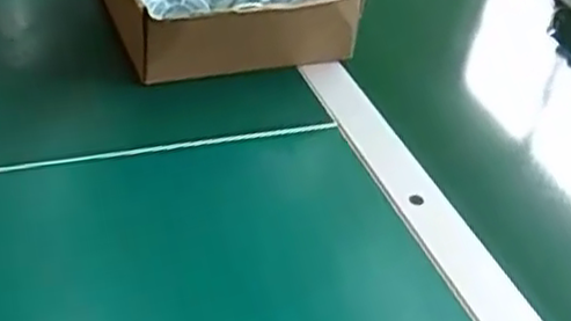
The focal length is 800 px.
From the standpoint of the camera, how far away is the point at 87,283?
2.183 feet

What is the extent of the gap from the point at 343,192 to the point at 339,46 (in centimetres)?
14.1

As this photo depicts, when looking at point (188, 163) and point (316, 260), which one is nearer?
point (188, 163)

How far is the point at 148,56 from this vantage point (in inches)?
24.94

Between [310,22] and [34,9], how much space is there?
280 millimetres

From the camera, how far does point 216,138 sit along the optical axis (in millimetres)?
610

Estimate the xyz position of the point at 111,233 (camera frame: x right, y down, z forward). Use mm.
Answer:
(-139, 58, 640)

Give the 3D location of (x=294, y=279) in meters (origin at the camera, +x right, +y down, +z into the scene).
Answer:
(0.007, 0.100, 0.686)

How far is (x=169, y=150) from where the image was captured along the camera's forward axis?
0.60 m

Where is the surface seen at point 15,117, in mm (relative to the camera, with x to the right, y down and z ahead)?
(-230, -36, 671)

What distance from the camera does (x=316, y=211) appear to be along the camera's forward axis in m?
0.67

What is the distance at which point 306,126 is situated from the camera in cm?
63.2

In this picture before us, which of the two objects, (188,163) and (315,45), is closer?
(188,163)

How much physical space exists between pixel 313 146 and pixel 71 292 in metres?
0.24

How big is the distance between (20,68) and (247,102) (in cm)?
20.8

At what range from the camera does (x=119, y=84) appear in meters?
0.67

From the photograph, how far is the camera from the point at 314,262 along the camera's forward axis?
0.68m

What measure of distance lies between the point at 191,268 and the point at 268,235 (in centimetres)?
6.8

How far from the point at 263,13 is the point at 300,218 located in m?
0.17

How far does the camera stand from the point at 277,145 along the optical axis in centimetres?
63.1

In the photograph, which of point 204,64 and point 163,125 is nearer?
point 163,125
